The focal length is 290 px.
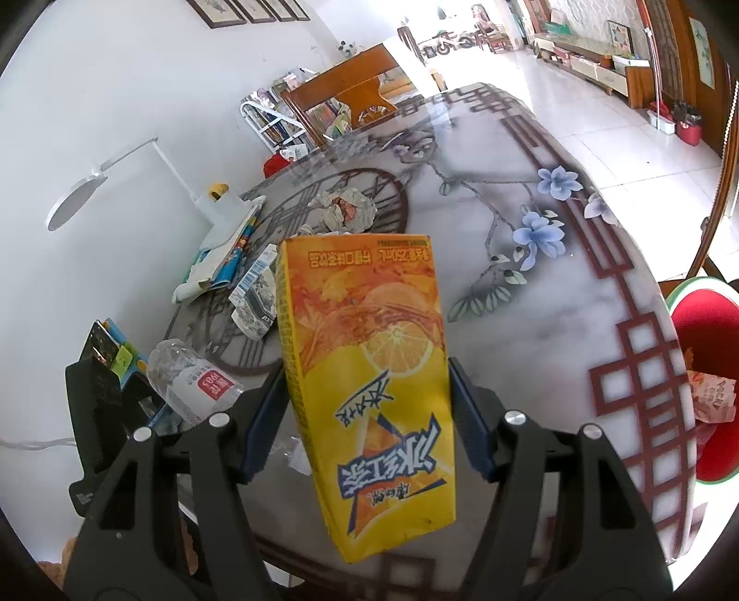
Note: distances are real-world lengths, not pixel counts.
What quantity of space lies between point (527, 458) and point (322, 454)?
0.212ft

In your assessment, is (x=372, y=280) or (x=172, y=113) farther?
(x=172, y=113)

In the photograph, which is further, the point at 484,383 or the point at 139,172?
the point at 139,172

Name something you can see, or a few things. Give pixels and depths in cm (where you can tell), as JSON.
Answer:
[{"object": "round marble-patterned table", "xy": [531, 324], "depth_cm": 19.7}, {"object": "yellow orange-drink carton", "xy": [370, 370], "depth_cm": 9.3}, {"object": "red bin", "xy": [702, 389]}, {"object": "bottle", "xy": [190, 379], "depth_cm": 19.0}]

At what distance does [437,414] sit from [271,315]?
300 millimetres

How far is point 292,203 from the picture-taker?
583 millimetres

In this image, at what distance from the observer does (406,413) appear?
0.314 feet

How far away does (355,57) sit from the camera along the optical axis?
575mm

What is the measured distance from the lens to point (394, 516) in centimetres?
8.4

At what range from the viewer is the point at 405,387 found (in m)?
0.097

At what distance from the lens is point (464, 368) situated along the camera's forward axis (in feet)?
0.680

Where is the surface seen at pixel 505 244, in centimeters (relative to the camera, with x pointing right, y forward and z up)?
(13.5, 25.1, 4.5)

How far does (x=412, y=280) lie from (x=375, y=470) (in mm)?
72

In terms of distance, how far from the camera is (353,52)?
2569mm

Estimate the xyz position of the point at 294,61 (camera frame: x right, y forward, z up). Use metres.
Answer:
(-0.527, 1.515, 1.651)

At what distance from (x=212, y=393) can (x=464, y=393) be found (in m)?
0.186

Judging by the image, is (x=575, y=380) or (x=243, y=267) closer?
(x=575, y=380)

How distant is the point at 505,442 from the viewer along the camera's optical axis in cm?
6.6
